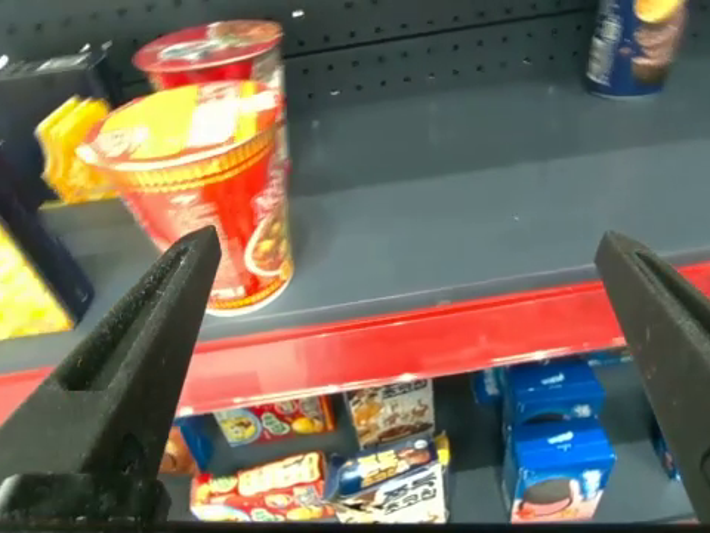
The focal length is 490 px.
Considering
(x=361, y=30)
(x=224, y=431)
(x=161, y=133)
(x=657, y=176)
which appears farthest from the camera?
(x=224, y=431)

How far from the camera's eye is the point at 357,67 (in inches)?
17.69

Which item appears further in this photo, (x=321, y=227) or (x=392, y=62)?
(x=392, y=62)

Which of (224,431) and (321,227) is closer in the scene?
(321,227)

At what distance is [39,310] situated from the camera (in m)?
0.273

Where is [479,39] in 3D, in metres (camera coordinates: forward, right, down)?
(0.438, 0.114, -0.207)

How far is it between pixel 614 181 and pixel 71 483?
34.5 cm

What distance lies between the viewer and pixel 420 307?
0.877 ft

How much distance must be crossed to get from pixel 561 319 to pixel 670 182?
13.4 cm

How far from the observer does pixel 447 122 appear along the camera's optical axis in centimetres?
41.6

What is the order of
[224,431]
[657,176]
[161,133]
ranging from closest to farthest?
[161,133] → [657,176] → [224,431]

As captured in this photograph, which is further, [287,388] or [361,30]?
[361,30]

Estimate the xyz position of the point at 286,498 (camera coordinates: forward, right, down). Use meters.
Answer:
(0.534, -0.076, 0.257)

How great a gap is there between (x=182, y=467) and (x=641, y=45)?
675mm

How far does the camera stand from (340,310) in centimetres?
26.8

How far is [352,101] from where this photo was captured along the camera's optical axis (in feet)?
1.533

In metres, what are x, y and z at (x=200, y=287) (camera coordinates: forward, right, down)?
(0.113, -0.036, 0.005)

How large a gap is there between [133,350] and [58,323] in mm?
236

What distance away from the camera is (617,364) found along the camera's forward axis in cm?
63.7

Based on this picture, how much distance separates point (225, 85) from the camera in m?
0.270

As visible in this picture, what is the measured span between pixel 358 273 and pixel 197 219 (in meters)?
0.099

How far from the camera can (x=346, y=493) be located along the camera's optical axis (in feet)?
1.481

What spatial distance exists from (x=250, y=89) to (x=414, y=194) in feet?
0.442
